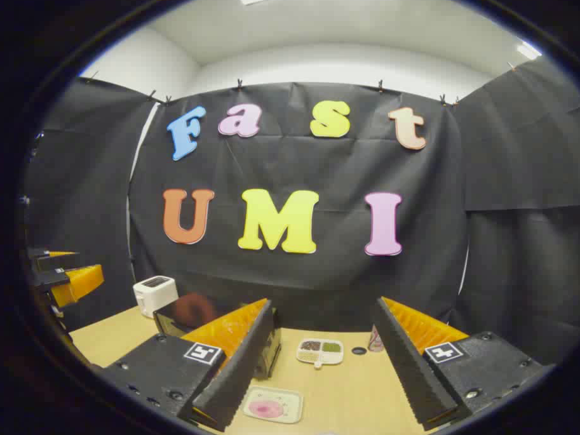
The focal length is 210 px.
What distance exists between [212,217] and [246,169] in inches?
11.19

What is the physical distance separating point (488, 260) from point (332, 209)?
0.723 meters

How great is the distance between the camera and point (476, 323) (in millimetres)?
449

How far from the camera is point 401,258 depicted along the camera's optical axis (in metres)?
0.738

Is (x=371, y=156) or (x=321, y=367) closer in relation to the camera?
(x=321, y=367)

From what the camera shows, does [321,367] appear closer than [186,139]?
Yes

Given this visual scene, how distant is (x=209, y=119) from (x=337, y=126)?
672mm

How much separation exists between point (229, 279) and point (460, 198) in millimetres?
1165

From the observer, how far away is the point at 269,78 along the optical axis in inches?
36.36

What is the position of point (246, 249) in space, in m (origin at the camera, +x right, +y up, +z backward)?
(-0.190, -0.157, -0.863)

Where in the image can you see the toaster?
(154, 294)

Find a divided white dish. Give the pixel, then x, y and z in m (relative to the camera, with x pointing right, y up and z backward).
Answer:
(319, 351), at (0.076, -0.499, -0.528)

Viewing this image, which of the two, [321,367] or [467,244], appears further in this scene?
[467,244]

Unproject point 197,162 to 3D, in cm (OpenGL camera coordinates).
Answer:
(-46.3, 30.6, -89.9)

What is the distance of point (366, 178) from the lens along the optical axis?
79.1 cm

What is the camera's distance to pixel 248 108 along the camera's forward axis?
90.5cm

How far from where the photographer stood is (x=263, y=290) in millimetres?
839

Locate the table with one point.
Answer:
(350, 397)

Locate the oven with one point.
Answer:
(191, 317)

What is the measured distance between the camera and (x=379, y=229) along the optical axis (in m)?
0.759

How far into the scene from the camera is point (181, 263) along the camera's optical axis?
0.825 m
